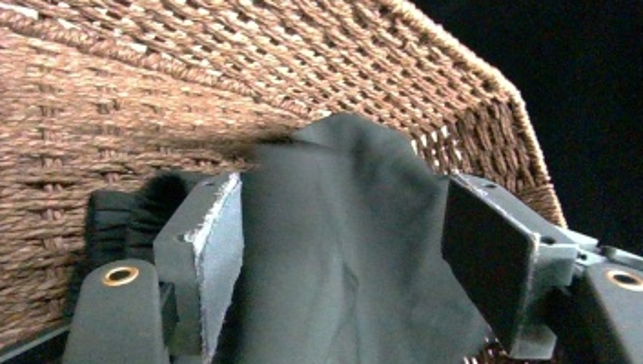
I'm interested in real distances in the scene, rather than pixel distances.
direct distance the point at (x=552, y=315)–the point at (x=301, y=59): 0.198 m
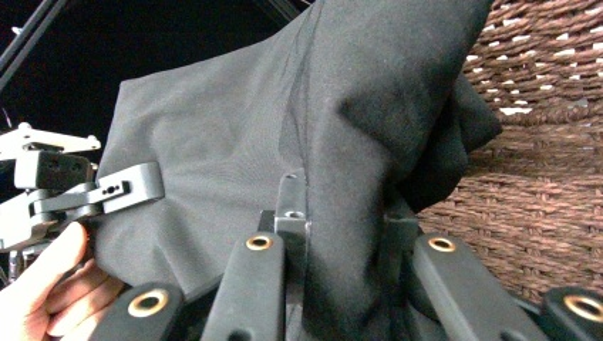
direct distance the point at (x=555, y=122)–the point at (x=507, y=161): 0.034 m
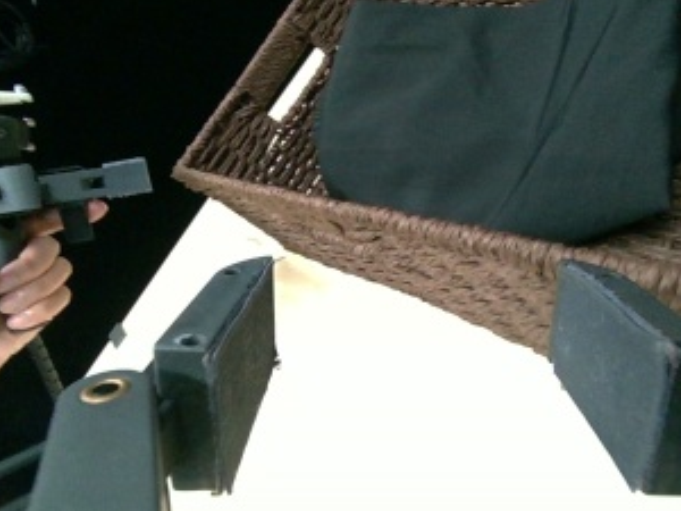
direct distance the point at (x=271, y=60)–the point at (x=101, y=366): 0.424 m
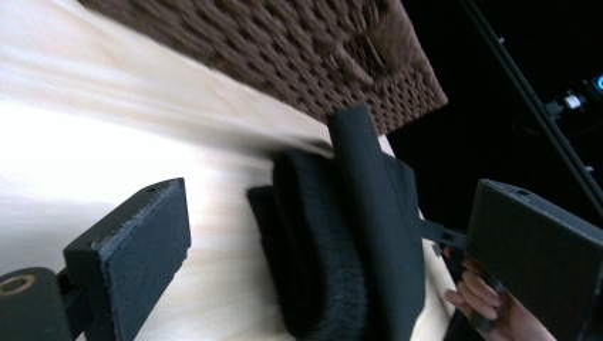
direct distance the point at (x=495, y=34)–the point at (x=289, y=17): 1.364 m
